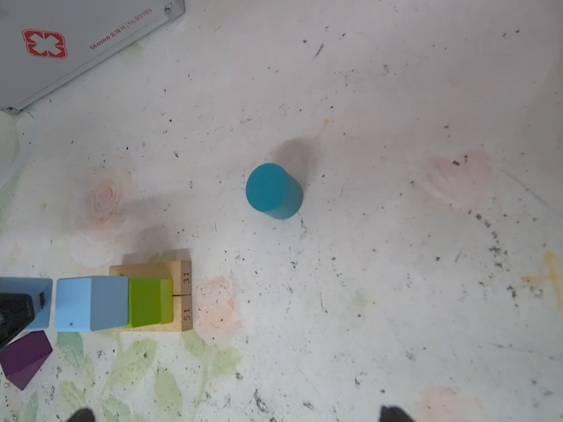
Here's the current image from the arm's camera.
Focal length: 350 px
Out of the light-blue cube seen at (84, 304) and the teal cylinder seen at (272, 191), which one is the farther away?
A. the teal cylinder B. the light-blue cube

A

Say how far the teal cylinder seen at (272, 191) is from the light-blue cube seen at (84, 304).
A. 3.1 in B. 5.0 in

B

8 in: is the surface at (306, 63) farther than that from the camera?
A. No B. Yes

B

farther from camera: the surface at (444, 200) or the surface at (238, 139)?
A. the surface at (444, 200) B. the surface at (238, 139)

B

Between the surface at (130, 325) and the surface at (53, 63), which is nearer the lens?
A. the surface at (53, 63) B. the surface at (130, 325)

B

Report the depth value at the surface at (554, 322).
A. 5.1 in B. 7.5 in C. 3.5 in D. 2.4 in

B

